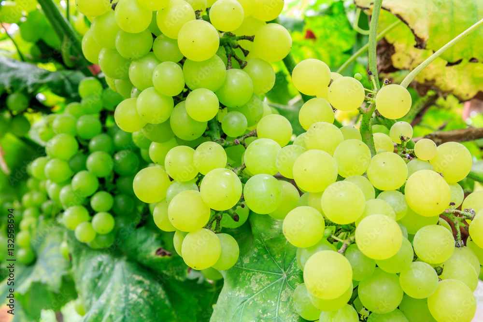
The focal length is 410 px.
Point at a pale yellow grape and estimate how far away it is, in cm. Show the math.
Position in the image: (327, 274)
Edges: (305, 284), (350, 265)
Size in pixels = √((350 − 305)² + (284 − 265)²) = 49 px
Actual size ≈ 1.8 cm
Distance = focal length × actual size ÷ size in pixels = 410 × 1.8 ÷ 49 = 15.1 cm
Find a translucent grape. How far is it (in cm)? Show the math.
Position in the image: (393, 101)
Edges: (376, 100), (412, 102)
Size in pixels = √((412 − 376)² + (102 − 100)²) = 36 px
Actual size ≈ 1.5 cm
Distance = focal length × actual size ÷ size in pixels = 410 × 1.5 ÷ 36 = 17.1 cm
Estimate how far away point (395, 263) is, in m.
0.154
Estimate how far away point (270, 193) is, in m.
0.177
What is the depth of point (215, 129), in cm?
20.9
